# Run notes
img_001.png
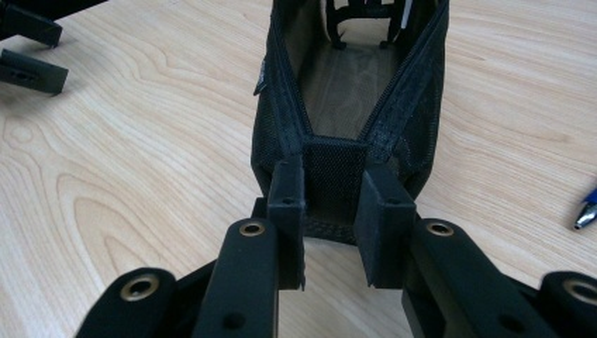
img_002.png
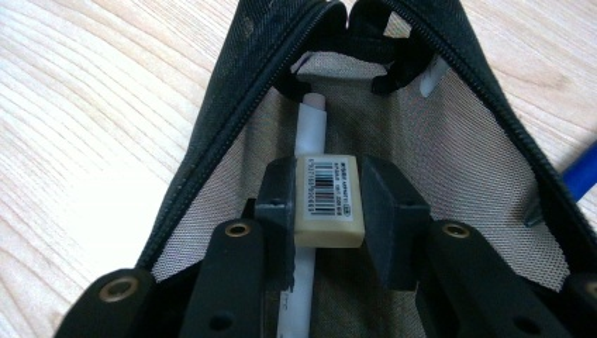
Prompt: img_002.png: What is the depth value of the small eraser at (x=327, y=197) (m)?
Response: ~0.091 metres

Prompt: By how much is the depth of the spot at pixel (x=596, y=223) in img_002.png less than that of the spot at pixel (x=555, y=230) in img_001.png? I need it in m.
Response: 0.023 metres

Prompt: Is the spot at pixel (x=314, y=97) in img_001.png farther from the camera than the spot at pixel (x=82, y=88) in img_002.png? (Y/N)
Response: Y

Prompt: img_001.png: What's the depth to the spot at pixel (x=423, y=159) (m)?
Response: ~0.099 metres

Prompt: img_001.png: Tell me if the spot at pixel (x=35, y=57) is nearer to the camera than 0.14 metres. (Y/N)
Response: N

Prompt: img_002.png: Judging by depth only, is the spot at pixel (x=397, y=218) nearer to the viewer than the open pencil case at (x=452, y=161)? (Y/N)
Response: Y

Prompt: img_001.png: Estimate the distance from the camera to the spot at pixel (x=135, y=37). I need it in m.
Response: ~0.313 metres

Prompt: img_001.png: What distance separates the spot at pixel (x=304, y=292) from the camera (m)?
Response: ~0.140 metres

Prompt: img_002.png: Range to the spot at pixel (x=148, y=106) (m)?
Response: ~0.149 metres

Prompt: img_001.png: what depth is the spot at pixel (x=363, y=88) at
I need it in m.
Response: ~0.230 metres

